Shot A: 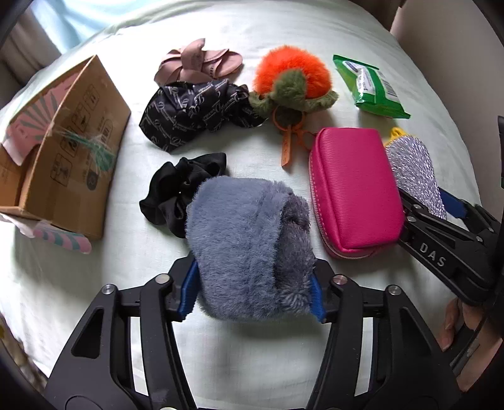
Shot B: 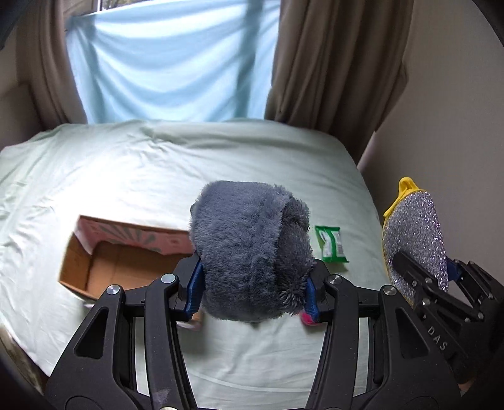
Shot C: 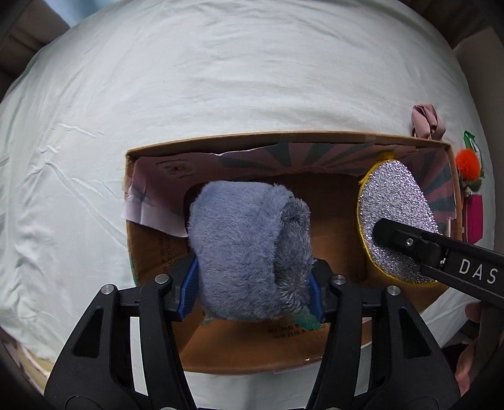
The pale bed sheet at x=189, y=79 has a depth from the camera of 217 millimetres.
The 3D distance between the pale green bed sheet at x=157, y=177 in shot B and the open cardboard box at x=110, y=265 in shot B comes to 298 millimetres.
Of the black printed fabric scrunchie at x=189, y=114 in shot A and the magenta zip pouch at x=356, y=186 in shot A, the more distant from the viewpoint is the black printed fabric scrunchie.
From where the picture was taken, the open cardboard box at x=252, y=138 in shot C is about 114 millimetres away.
